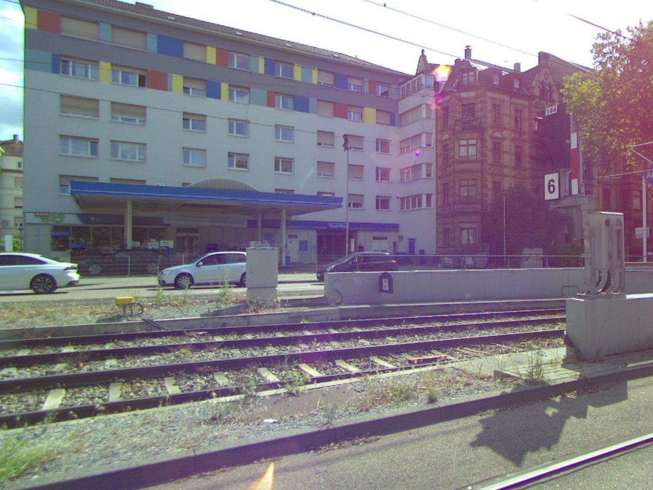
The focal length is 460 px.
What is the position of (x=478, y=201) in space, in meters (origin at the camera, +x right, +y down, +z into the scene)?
(13.40, -3.69, 39.65)

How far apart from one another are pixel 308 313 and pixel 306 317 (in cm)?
27

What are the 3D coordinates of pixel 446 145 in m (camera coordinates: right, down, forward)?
(11.23, -8.88, 42.06)

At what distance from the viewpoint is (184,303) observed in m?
11.3

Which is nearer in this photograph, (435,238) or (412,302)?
(412,302)

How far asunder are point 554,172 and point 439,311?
682 cm

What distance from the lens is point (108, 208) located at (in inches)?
1434

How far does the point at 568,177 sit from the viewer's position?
5.90m

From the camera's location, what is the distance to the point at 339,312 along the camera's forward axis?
12.1m

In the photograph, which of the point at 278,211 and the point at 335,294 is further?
the point at 278,211

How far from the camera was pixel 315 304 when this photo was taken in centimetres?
1186

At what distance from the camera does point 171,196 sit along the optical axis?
1206 inches

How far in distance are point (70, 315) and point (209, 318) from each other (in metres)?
2.71

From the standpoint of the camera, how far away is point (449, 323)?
1074 centimetres

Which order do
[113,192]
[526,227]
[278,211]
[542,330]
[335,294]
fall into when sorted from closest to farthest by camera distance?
1. [542,330]
2. [335,294]
3. [113,192]
4. [526,227]
5. [278,211]

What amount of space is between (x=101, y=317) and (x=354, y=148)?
124 feet

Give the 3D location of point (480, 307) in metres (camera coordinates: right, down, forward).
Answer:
(4.73, 1.84, 13.86)

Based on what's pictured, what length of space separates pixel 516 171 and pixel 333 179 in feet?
57.4

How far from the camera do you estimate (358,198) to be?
46082mm

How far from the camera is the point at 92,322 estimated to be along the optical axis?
9.85 metres

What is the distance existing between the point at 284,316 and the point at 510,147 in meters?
37.5

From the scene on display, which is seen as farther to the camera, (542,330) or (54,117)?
(54,117)

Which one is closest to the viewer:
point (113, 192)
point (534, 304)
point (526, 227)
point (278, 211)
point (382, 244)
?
point (534, 304)
